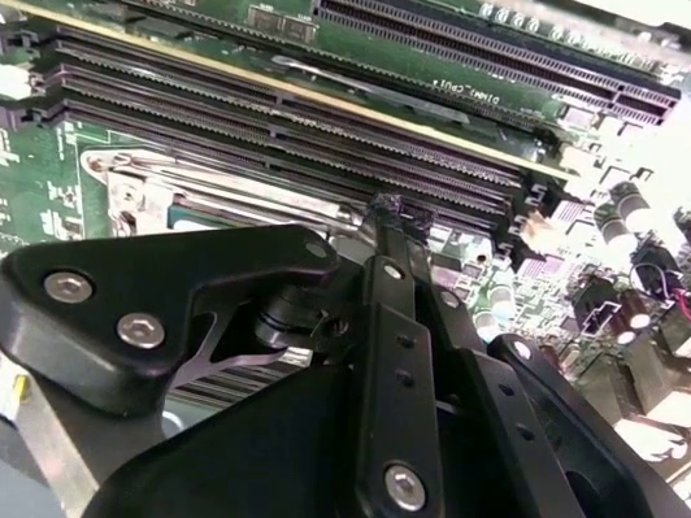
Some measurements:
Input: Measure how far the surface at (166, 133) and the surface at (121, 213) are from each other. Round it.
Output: They're about 4 centimeters apart.
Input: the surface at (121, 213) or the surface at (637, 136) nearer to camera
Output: The surface at (637, 136), by the look of it.
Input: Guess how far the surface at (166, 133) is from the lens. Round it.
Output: I'd estimate 15 centimeters.
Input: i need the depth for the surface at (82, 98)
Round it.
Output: It's roughly 15 centimeters from the lens.
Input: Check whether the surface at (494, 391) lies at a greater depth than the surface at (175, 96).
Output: No
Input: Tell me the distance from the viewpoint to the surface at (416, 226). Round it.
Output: Roughly 16 centimeters from the viewpoint.
